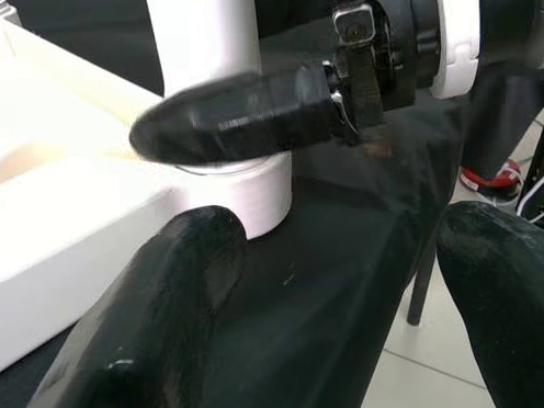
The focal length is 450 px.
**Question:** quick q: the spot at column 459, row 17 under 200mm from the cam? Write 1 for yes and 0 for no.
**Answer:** 1

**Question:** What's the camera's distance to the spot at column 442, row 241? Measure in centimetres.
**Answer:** 9.3cm

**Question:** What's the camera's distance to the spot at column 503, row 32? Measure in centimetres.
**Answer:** 11.8cm

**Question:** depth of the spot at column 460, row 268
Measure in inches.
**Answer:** 3.3in

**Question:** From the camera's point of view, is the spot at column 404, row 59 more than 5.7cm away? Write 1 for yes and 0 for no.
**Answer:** 1

